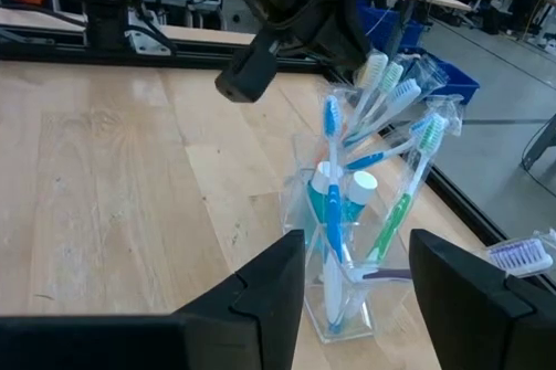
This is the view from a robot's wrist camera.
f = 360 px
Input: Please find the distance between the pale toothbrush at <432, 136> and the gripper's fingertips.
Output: About 187 millimeters.
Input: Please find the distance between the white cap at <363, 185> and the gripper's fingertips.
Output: About 191 millimeters.
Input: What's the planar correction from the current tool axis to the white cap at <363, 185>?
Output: Right: 23 millimeters and down: 52 millimeters.
